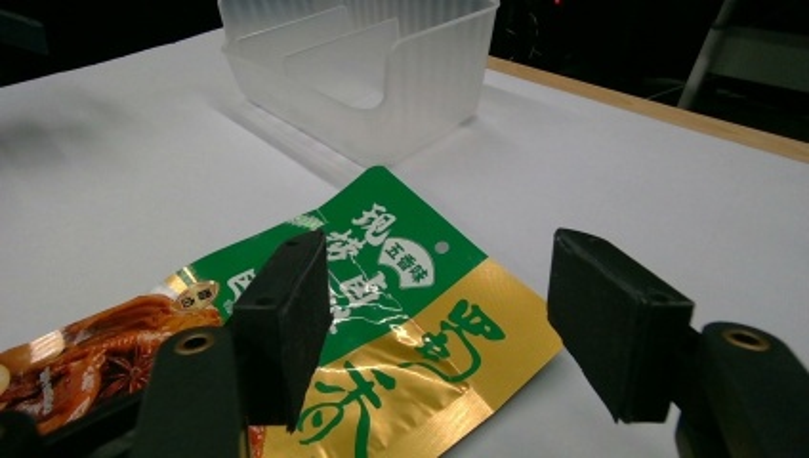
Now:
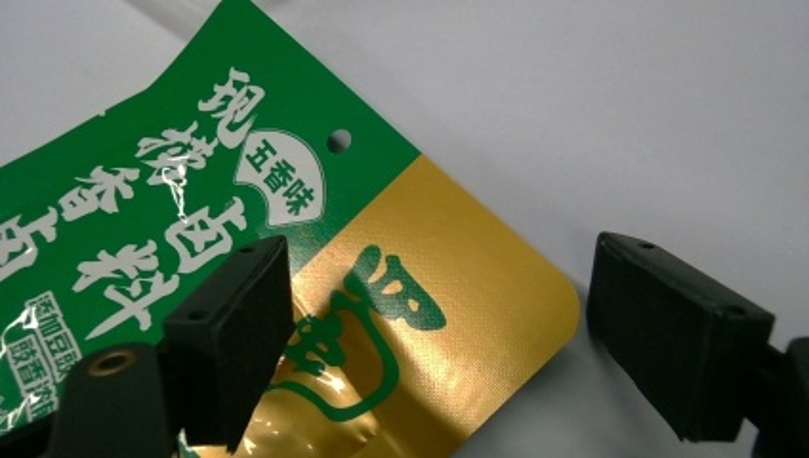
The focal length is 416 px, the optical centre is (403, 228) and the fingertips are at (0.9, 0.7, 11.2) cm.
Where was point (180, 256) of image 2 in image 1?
[349, 299]
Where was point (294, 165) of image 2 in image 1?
[415, 257]
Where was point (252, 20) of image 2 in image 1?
[387, 179]
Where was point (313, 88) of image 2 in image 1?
[426, 219]
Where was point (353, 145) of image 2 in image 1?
[450, 250]
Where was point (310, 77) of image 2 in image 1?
[423, 213]
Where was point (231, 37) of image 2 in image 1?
[373, 187]
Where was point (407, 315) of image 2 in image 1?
[484, 333]
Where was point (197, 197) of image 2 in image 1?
[355, 269]
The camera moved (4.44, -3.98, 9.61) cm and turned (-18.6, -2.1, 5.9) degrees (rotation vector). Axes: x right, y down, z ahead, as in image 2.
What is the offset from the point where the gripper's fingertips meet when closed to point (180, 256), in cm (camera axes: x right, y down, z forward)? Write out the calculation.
In image 1: (349, 299)
Lens distortion: small
With the camera's turn undone = (349, 299) rotated by (18.6, 2.1, -5.9) degrees = (365, 167)
Disparity in x = 365 - 180 = 185 px
Pixels from centre = 365 - 403 = -38 px
Depth = (focal length * move right - pixels from centre * move ahead) / disparity = (416 * 4.44 - (-38) * 9.61) / 185 = (1847.04 - (-365.18)) / 185 = 2212.22 / 185 = 12.0 cm
Right of the camera = (x - centre x) * depth / focal length = (180 - 403) * 12.0 / 416 = -6.4 cm
Down from the camera = (y - centre y) * depth / focal length = (256 - 228) * 12.0 / 416 = 0.8 cm
From the fingertips = (right, down, depth) - fingertips = (-6.4, 0.8, 12.0) - (0.9, 0.7, 11.2) = (-7.3, 0.1, 0.8) cm
Would the fingertips close on that exact spot? no
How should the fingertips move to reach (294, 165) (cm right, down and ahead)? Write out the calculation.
In image 1: (415, 257)
Lens distortion: small
With the camera's turn undone = (415, 257) rotated by (18.6, 2.1, -5.9) degrees = (427, 117)
Disparity in x = 427 - 294 = 133 px
Pixels from centre = 427 - 403 = 24 px
Depth = (focal length * move right - pixels from centre * move ahead) / disparity = (416 * 4.44 - 24 * 9.61) / 133 = (1847.04 - 230.64) / 133 = 1616.4 / 133 = 12.2 cm
Right of the camera = (x - centre x) * depth / focal length = (294 - 403) * 12.2 / 416 = -3.2 cm
Down from the camera = (y - centre y) * depth / focal length = (165 - 228) * 12.2 / 416 = -1.8 cm
From the fingertips = (right, down, depth) - fingertips = (-3.2, -1.8, 12.2) - (0.9, 0.7, 11.2) = (-4.1, -2.5, 1.0) cm
Would the fingertips close on that exact spot? no
